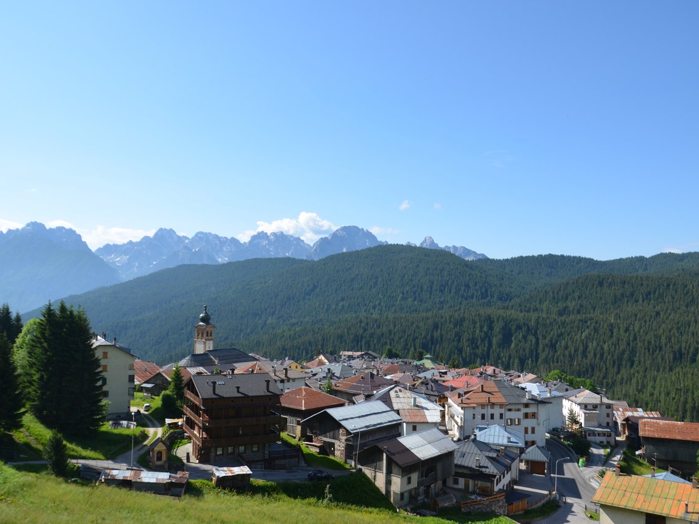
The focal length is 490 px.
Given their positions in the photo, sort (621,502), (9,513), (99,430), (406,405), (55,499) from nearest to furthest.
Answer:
1. (9,513)
2. (55,499)
3. (621,502)
4. (99,430)
5. (406,405)

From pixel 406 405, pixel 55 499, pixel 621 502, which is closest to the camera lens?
pixel 55 499

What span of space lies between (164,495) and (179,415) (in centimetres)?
2910

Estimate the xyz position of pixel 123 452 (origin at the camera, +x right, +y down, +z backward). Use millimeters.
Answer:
(-21702, 18303, -46531)

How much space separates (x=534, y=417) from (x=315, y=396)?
1428 inches

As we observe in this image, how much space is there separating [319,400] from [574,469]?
39.2 meters

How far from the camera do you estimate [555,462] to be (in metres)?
73.4

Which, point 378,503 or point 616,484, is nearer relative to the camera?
point 616,484

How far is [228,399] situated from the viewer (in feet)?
158

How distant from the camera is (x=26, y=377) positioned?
49.3 m

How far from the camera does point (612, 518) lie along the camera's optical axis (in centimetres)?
3632

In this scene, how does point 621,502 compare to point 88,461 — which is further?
point 88,461

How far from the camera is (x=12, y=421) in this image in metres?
40.3

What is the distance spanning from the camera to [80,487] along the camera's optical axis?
32.2 meters

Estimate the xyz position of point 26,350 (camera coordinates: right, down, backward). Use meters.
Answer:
(-37.45, 10.32, -55.96)

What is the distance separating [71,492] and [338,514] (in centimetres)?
1905

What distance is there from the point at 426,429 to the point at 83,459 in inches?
1582

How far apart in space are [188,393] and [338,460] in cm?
1766

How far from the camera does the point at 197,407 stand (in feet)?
161

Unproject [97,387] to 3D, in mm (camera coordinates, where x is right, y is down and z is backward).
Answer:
(-26095, 13063, -50236)

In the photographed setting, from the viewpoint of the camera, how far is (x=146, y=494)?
34.2 metres

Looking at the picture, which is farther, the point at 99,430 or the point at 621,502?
the point at 99,430

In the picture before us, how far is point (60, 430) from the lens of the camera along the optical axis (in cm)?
4695
